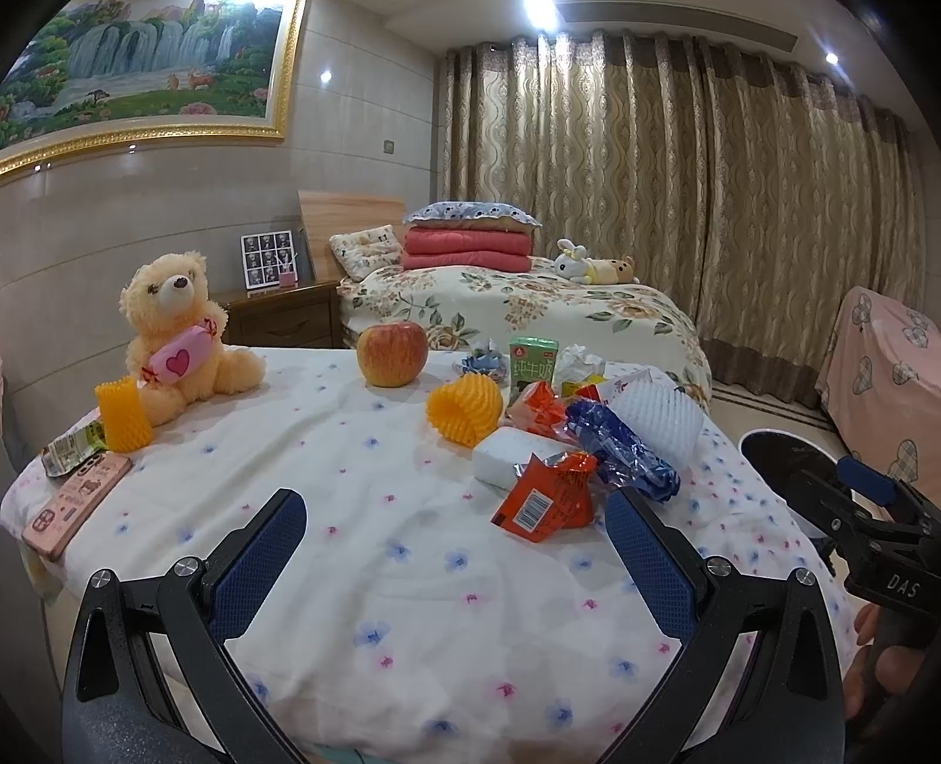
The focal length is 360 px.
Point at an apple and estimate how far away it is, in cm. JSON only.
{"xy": [393, 353], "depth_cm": 42.3}
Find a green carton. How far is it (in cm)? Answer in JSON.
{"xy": [533, 365], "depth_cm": 35.6}
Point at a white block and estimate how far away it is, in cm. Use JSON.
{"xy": [512, 459], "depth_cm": 26.2}
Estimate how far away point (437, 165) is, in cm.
229.2
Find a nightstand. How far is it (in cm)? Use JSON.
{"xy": [283, 318], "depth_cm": 125.8}
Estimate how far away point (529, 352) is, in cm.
35.1
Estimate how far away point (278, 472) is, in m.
0.279
